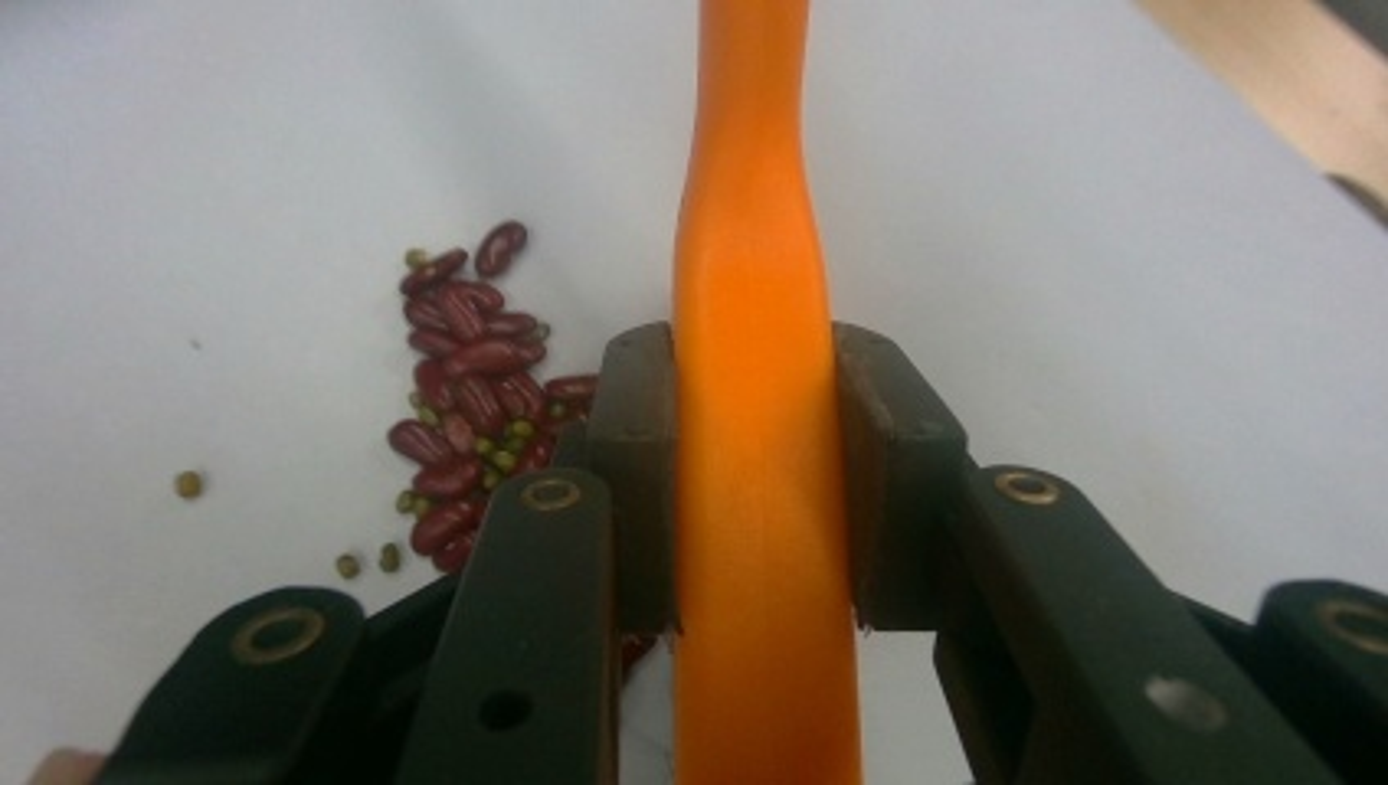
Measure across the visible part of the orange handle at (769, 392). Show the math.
True size ~ 2.0 cm
Opposite edges: (679, 392), (833, 392)
Apparent size = 833 - 679 = 154 px
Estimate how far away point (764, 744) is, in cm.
8.1
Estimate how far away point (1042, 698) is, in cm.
5.7
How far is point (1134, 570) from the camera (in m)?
0.06
